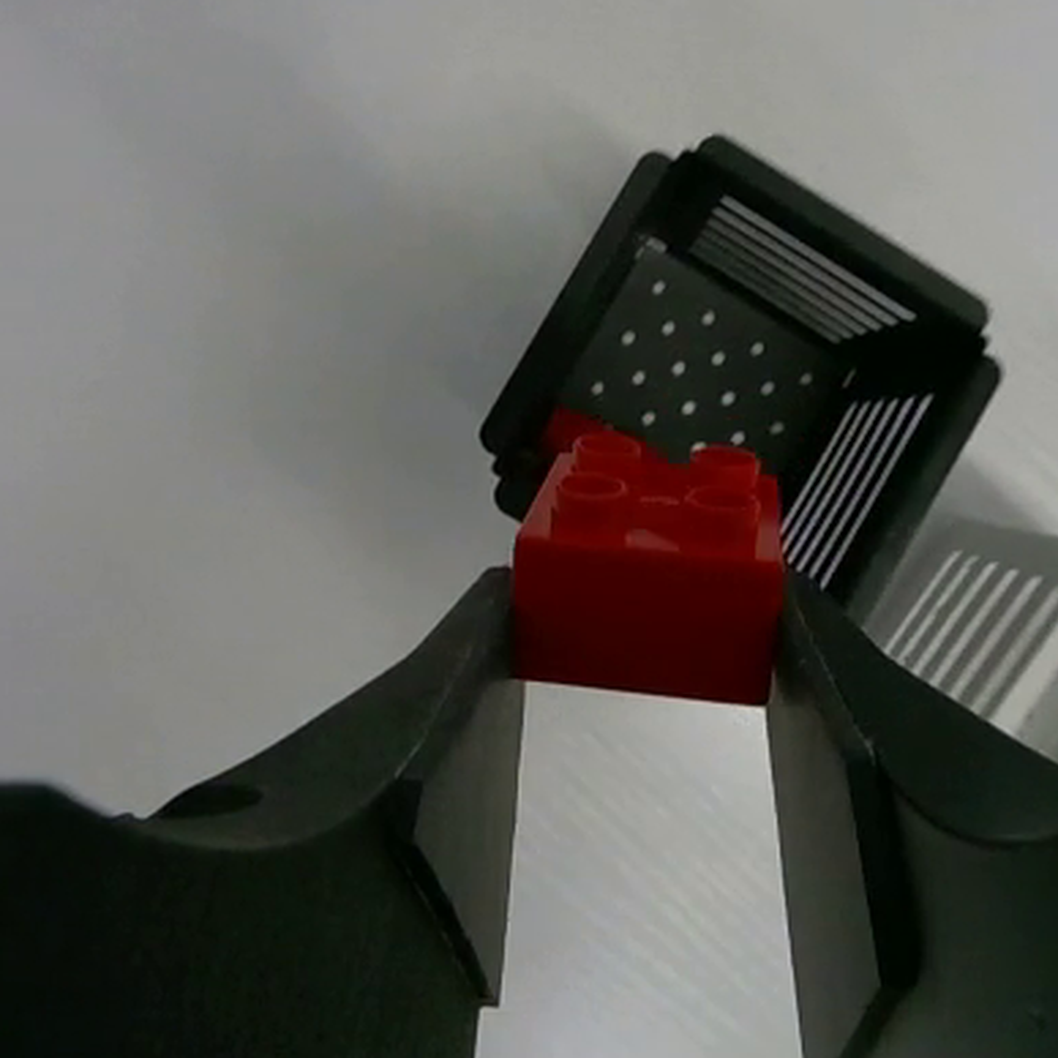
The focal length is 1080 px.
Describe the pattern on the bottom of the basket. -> Rows of small light dots
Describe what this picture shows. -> A dark gripper holds a red toy brick with round studs near a black slotted basket on a white surface.
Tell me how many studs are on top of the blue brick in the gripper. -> The brick is red, not blue; it has four studs
Check which of the red brick at (653, 557) and the black bin at (868, 478) is farther from the camera. -> Of the pair the red brick at (653, 557) and the black bin at (868, 478), the one farther out is the black bin.
